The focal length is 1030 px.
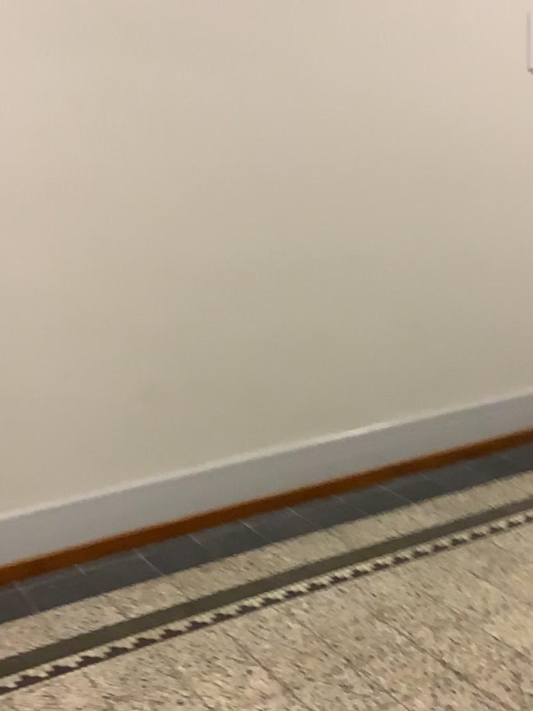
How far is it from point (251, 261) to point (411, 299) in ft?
2.39

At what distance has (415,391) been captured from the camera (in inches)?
161

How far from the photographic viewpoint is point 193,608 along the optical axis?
305 centimetres

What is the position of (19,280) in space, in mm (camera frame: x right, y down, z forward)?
(-761, -230, 3231)

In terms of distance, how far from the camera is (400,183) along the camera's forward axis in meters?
3.87

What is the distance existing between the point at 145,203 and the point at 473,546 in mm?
1559

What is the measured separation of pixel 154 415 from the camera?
3553 millimetres

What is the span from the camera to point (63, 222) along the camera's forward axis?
3266 millimetres

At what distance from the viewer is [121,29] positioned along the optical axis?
3241 mm

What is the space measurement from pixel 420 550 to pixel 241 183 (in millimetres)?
1381

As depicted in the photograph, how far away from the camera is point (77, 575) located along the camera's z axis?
331cm

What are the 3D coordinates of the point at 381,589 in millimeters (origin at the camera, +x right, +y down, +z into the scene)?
(351, 715, 3097)

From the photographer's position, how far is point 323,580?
125 inches

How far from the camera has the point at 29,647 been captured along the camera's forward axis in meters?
2.87

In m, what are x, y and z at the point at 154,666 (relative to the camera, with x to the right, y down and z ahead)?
(-0.30, 0.83, 2.74)
